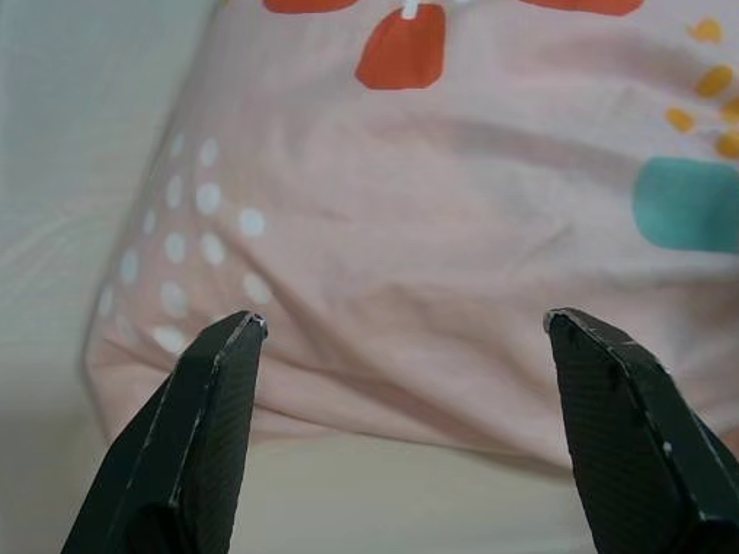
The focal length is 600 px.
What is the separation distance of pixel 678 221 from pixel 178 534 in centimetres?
23.4

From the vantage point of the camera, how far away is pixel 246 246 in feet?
0.788

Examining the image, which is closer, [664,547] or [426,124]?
[664,547]

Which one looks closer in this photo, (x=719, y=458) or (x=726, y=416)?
(x=719, y=458)

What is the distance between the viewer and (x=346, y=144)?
0.769 feet

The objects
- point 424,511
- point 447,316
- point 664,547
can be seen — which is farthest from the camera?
point 424,511

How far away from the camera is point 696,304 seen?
0.238 metres

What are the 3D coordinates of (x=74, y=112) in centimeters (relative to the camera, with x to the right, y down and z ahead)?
(-20.6, -11.5, 41.1)

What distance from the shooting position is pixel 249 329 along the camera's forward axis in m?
0.105

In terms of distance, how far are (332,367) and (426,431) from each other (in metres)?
0.059

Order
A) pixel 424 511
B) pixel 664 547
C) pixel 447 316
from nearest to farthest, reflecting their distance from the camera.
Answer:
1. pixel 664 547
2. pixel 447 316
3. pixel 424 511

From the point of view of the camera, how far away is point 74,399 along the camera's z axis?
313 mm

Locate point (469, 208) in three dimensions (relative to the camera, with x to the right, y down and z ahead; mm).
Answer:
(38, -26, 228)

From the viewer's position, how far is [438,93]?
24.2 cm

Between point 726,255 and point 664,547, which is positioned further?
point 726,255

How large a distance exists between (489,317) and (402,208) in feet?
0.178

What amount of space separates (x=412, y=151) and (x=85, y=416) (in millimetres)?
219

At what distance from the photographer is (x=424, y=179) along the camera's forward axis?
0.231 metres

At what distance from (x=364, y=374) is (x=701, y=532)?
0.621 ft

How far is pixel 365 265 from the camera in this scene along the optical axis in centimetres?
22.8

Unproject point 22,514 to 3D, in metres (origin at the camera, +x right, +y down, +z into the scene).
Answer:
(-0.168, 0.115, 0.287)

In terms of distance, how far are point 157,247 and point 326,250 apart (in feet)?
0.268

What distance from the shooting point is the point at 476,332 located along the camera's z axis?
23.2 cm
